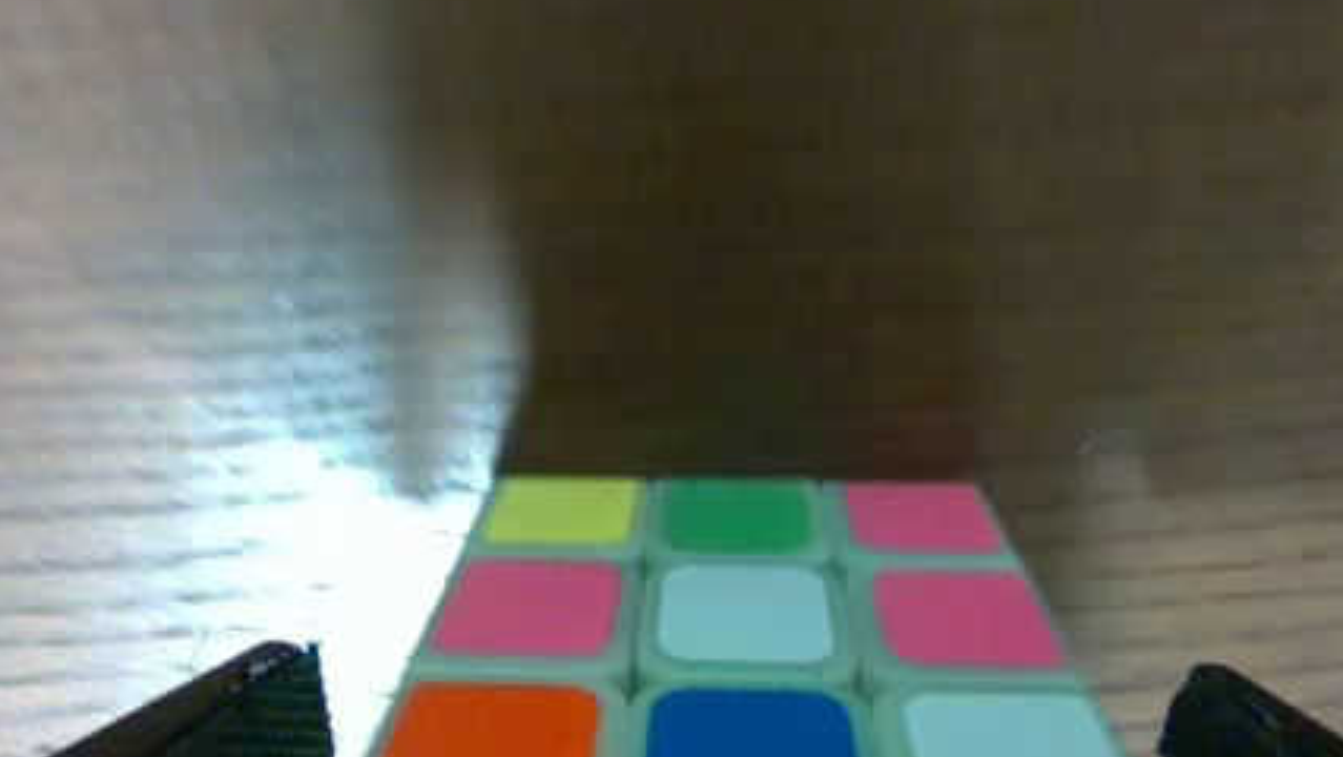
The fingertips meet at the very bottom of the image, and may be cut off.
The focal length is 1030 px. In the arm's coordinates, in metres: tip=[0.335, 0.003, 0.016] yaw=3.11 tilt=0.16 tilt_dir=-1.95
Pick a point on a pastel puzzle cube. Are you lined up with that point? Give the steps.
Pastel puzzle cube: at (742, 622)
Going straight down, the gripper lands at: (724, 588)
Offset right in the image ≈ 0.001 m
Offset up in the image ≈ 0.015 m (as if seen from straight overhead; perspective puts the point's pixel below the landing spot)
Image right, in the arm's axes = (cos(yaw), sin(yaw)) = (cos(3.11), sin(3.11)) = (-1.000, 0.032)
Image up, in the arm's axes = (-sin(yaw), cos(yaw)) = (-0.032, -1.000)
Move = offset right · image right + offset up · image up = 0.001 · (-1.000, 0.032) + 0.015 · (-0.032, -1.000) = (-0.001, -0.015) m
New position = tip + move = (0.335, 0.003) + (-0.001, -0.015) = (0.334, -0.012) m
Distance to move = √((-0.001)² + (-0.015)²) = 0.015 m
Lined up (within 0.02 m)? 0.015 < 0.02, so yes
